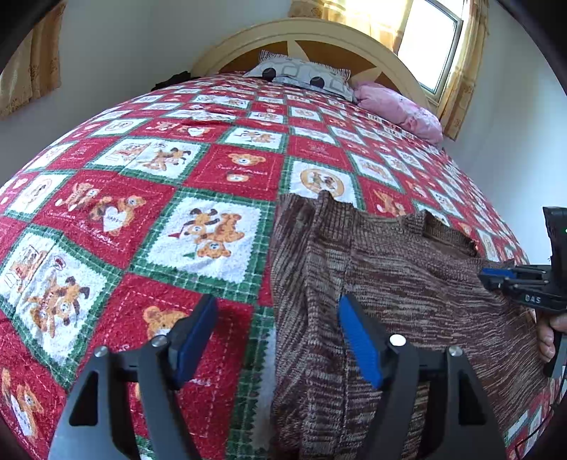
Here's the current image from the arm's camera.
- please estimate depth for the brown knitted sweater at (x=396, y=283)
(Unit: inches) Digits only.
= 5.4
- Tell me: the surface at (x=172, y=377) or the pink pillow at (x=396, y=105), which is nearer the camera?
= surface at (x=172, y=377)
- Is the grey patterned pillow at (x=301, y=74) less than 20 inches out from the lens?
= nope
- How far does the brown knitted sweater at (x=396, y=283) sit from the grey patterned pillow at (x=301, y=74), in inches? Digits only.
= 48.0
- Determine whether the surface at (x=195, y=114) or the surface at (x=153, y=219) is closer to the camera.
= surface at (x=153, y=219)
